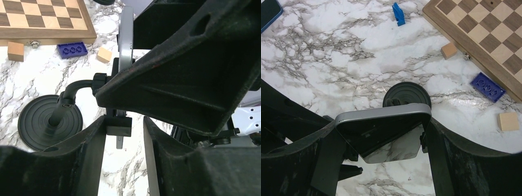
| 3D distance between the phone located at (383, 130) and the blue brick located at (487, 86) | 29.7 centimeters. |
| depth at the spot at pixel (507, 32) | 31.5 centimeters. |
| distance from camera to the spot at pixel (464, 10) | 33.6 centimeters. |
